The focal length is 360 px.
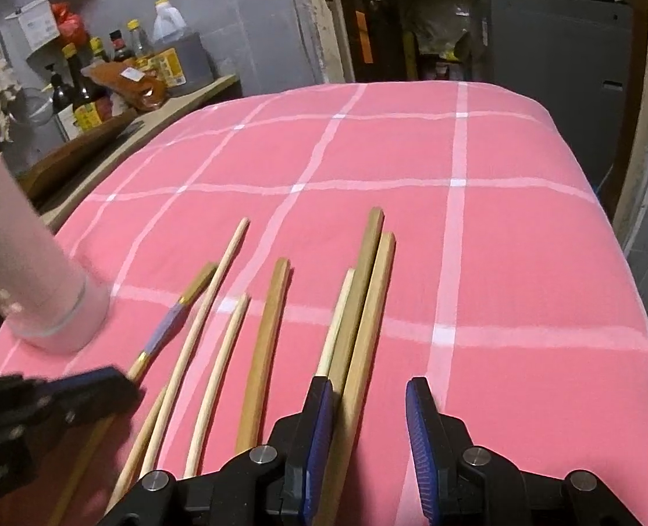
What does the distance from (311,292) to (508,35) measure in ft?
3.341

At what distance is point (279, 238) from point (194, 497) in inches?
6.31

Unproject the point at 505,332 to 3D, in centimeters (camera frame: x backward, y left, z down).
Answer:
(-13.2, -7.4, 2.8)

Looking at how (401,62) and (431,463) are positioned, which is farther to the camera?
(401,62)

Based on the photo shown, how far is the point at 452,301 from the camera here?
0.493ft

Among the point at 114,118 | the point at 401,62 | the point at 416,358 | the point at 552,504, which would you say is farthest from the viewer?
the point at 401,62

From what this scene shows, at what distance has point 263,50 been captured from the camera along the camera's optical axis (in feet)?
2.282

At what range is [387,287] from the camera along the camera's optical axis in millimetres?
164

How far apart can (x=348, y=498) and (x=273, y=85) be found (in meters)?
0.827

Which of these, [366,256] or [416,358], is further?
[366,256]

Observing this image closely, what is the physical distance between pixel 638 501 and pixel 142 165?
0.466 meters

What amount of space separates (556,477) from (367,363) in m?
0.084

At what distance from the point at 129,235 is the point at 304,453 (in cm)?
24.6

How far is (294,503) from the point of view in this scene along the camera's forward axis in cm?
6.3

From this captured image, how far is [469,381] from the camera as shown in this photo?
122 millimetres

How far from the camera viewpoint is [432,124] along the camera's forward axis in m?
0.263

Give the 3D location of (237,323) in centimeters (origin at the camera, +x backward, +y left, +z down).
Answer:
(-16.8, 4.2, 2.9)

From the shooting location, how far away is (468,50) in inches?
49.55

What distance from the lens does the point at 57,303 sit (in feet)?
0.591

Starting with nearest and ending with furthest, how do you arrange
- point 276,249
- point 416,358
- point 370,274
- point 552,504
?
1. point 552,504
2. point 416,358
3. point 370,274
4. point 276,249

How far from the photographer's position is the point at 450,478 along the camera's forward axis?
0.065m

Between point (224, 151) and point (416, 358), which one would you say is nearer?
point (416, 358)

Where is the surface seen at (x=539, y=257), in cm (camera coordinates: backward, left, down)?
(-15.3, -10.5, -0.5)
